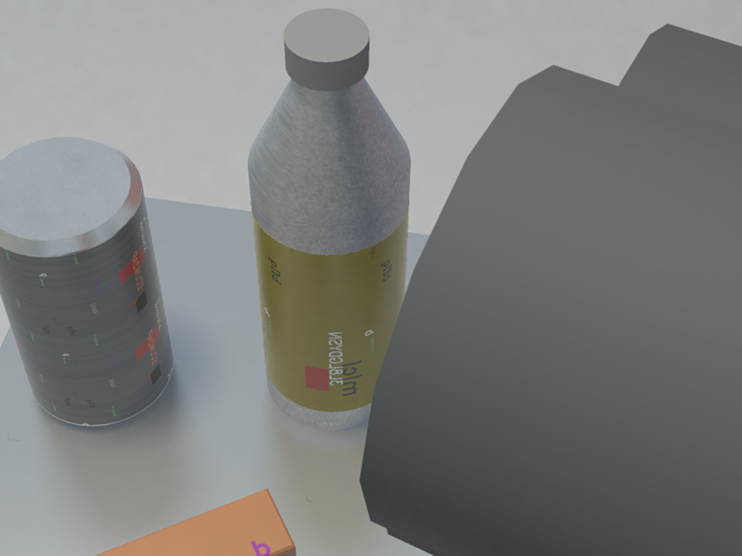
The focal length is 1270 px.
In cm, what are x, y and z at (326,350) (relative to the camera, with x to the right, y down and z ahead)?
(-1.9, 3.0, 52.7)

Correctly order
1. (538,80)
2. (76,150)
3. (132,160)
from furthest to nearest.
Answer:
(132,160) → (76,150) → (538,80)

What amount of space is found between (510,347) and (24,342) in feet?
1.161

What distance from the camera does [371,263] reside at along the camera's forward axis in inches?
19.41

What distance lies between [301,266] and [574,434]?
27.7 cm

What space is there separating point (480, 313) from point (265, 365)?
1.182 feet

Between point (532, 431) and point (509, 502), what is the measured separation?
17mm

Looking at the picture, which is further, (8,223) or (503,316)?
(8,223)

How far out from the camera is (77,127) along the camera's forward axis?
1.974m

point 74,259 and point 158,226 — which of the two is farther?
point 158,226

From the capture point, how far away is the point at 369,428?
24.1 cm

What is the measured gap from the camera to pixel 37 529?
538mm

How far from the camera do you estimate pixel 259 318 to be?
61.5 cm

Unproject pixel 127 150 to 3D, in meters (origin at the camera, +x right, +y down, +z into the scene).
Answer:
(-0.372, -0.194, 1.940)

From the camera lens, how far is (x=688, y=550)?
220 millimetres

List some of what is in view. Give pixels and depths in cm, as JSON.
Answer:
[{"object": "can", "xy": [82, 280], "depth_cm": 49.6}]

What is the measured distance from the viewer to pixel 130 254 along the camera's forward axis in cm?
50.5

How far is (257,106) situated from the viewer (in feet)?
6.592
